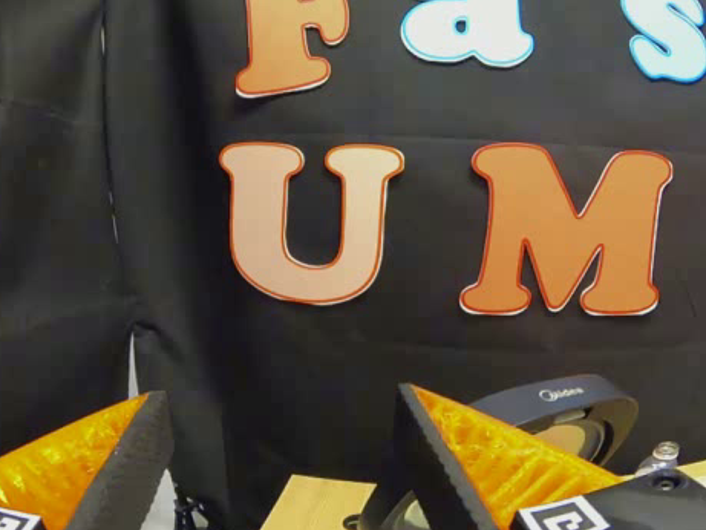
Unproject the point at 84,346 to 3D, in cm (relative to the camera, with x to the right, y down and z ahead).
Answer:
(-45.1, 17.9, 74.9)

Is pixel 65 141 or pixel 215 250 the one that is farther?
pixel 215 250

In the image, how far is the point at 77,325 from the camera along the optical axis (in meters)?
0.731

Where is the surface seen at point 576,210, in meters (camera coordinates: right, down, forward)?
(0.378, -0.087, 0.760)

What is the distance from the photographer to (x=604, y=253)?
762 millimetres

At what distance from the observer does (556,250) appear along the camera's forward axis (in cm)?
77.3

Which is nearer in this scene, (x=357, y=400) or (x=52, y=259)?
(x=52, y=259)

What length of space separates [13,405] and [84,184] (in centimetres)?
46.7

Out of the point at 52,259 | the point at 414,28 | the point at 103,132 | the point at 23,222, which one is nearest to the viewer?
the point at 23,222

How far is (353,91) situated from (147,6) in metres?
0.496

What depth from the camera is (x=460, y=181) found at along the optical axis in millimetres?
785

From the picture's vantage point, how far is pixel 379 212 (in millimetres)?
810

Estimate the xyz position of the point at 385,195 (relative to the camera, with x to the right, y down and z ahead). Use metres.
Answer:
(0.055, -0.129, 0.805)

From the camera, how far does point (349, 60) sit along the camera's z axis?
30.79 inches

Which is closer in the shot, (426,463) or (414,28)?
(426,463)

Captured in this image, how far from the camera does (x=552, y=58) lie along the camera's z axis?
73.7 cm

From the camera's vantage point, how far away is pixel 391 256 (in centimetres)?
82.2

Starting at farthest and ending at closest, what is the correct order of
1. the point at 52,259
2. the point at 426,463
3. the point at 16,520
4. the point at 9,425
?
the point at 52,259 > the point at 9,425 > the point at 426,463 > the point at 16,520

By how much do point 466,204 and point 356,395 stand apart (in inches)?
16.90

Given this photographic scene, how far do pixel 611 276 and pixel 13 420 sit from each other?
0.968 m

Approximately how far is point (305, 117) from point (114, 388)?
68.4cm

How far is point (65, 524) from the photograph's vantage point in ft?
0.254

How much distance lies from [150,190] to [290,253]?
0.309 m
